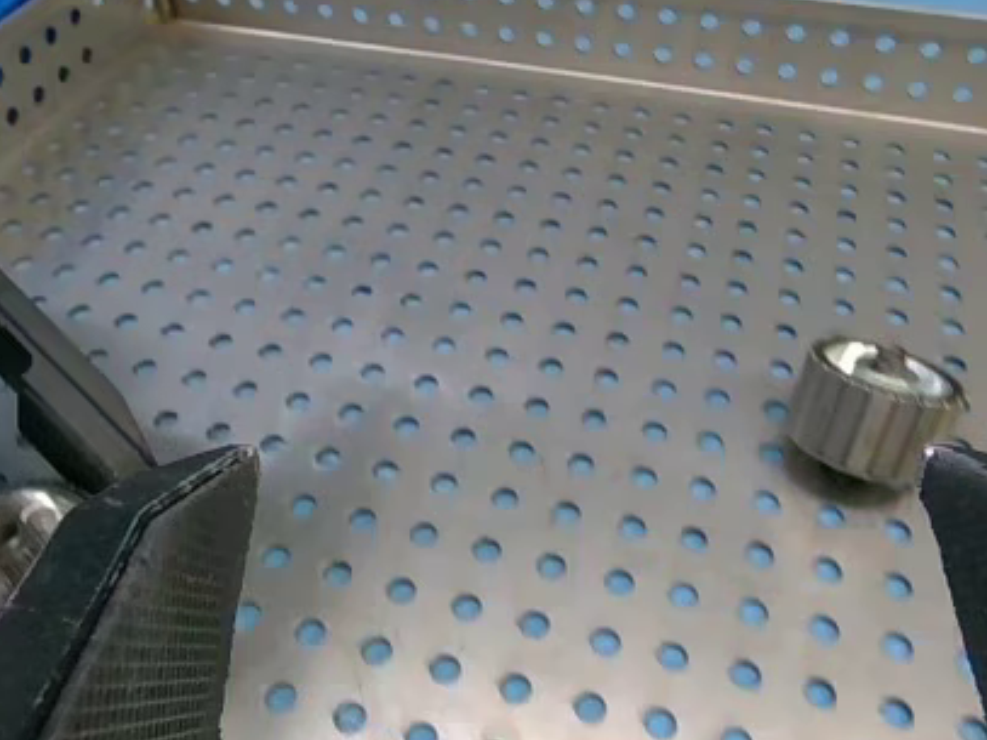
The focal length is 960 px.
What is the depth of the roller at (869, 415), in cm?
22.8
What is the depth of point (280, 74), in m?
0.366
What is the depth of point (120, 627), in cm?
6.7
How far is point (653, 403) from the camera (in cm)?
24.6
